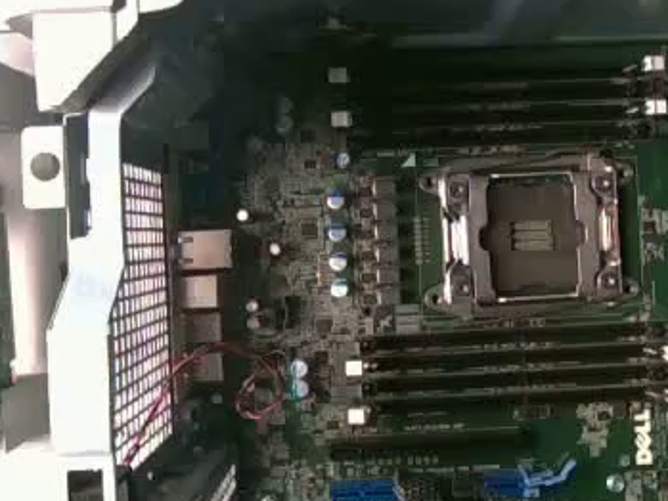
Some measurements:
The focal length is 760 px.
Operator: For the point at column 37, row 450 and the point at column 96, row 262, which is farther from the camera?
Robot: the point at column 37, row 450
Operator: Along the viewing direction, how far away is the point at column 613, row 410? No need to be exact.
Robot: approximately 36 cm
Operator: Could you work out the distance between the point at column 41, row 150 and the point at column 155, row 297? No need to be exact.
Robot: approximately 10 cm
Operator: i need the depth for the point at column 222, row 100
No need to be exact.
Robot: approximately 37 cm
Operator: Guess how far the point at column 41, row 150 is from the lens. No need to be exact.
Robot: approximately 23 cm
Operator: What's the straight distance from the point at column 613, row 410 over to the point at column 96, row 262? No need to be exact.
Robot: approximately 25 cm
